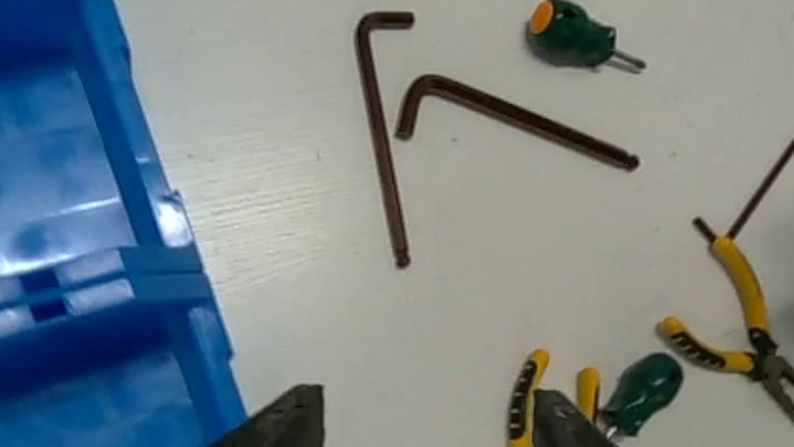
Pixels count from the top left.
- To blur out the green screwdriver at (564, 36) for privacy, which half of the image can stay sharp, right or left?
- Left
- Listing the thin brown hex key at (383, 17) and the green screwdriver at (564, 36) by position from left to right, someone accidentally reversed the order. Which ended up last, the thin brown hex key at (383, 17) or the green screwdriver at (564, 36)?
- The thin brown hex key
